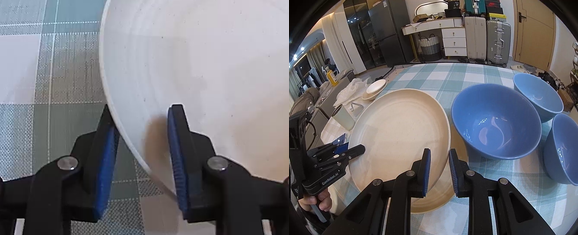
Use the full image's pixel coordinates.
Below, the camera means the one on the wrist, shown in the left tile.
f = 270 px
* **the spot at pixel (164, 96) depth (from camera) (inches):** 5.9
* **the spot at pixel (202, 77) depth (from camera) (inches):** 6.6
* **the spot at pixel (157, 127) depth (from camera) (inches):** 5.4
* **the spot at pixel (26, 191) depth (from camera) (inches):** 2.9
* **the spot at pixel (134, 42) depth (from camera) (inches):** 5.9
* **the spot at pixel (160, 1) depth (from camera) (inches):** 6.4
